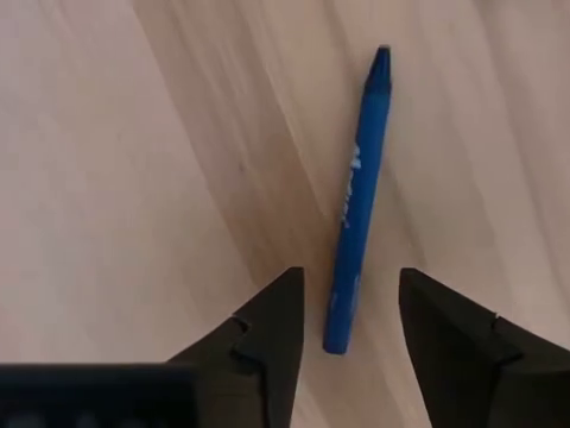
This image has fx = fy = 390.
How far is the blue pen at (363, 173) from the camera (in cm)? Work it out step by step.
Real size ~ 8.9 cm
Opposite edges: (333, 352), (385, 46)
Size in pixels = sqrt((385 - 333)**2 + (352 - 46)**2) = 310 px
Depth = focal length * real size / size in pixels = 390 * 8.9 / 310 = 11.2 cm
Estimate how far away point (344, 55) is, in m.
0.108
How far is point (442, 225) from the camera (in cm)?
11.5
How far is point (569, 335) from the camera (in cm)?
12.2
